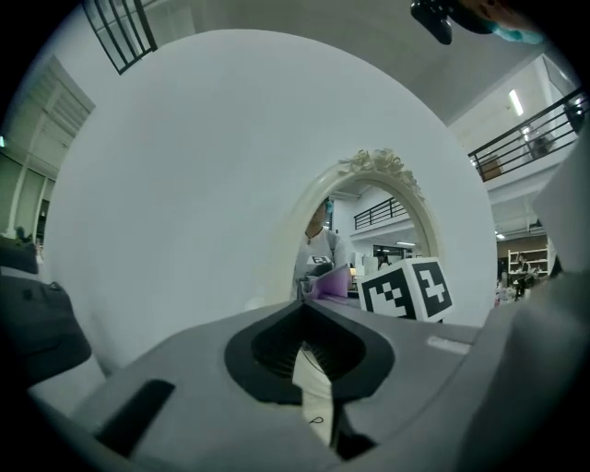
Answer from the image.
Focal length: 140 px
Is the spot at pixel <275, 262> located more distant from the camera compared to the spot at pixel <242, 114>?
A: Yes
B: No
B: No
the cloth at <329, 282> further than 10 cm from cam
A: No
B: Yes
B: Yes
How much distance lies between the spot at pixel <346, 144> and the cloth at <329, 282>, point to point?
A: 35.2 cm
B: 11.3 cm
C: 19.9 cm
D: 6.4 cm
A: 35.2 cm
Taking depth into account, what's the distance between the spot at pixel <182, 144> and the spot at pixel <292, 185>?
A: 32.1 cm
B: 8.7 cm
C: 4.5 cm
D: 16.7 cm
A: 32.1 cm
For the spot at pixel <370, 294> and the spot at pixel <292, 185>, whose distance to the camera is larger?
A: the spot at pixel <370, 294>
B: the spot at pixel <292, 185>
B: the spot at pixel <292, 185>
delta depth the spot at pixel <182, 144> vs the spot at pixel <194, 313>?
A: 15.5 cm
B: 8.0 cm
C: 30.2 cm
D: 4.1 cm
D: 4.1 cm
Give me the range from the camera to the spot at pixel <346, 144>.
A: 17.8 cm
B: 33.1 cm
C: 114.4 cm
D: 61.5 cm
B: 33.1 cm
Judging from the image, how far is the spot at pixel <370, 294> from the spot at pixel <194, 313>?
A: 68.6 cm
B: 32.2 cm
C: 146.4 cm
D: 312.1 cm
B: 32.2 cm
